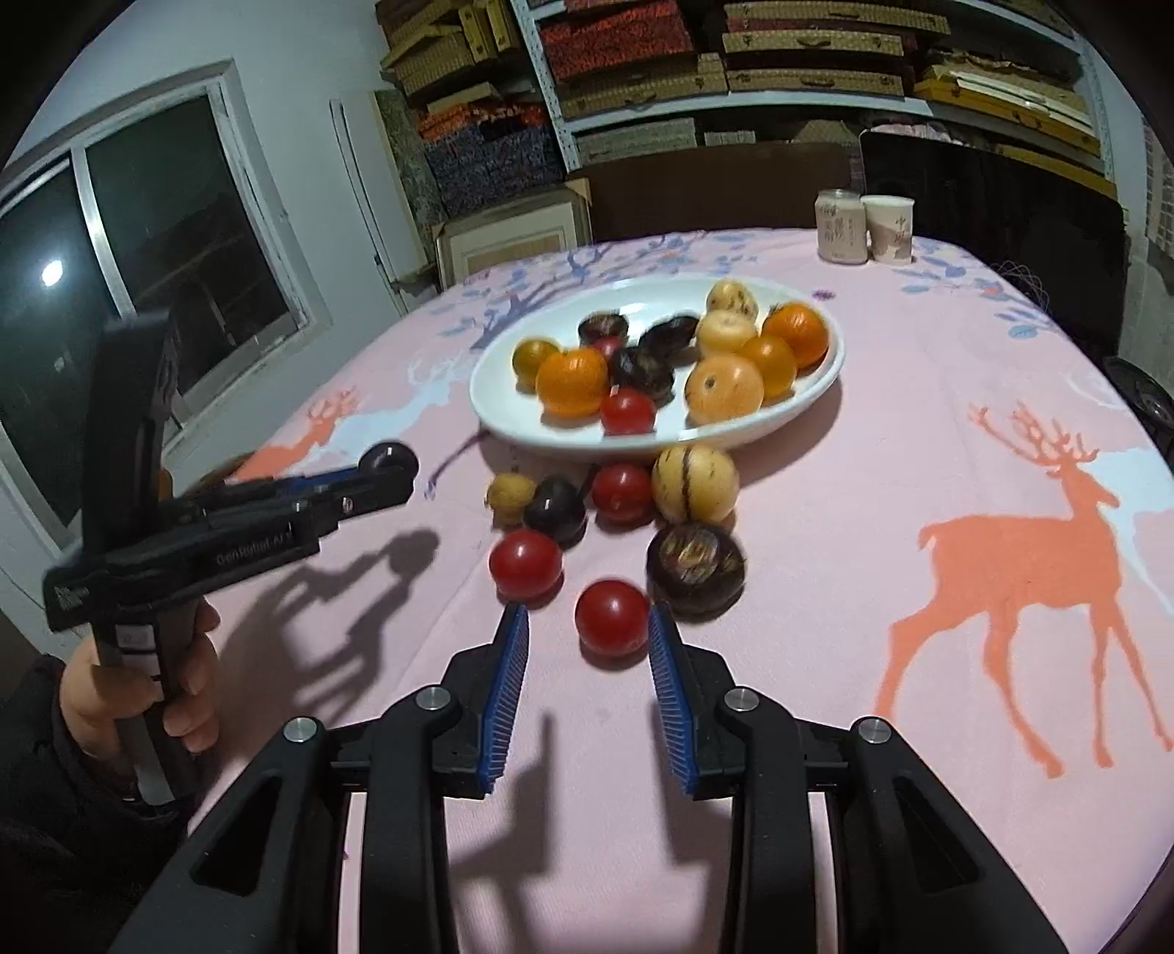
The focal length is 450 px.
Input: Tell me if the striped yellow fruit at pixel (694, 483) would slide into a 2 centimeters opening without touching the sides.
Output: no
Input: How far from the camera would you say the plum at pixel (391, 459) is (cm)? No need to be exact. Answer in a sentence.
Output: The plum at pixel (391, 459) has a depth from the camera of 20 centimeters.
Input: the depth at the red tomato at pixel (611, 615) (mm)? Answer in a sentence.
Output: From the viewpoint of this photo, the red tomato at pixel (611, 615) is 156 millimeters away.
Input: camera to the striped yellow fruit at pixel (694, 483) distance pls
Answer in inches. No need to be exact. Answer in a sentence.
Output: Seen from the camera, the striped yellow fruit at pixel (694, 483) lies at a depth of 7 inches.
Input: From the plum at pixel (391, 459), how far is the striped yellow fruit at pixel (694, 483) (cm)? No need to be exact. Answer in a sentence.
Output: In the real scene, the plum at pixel (391, 459) and the striped yellow fruit at pixel (694, 483) are separated by 14 centimeters, point to point.
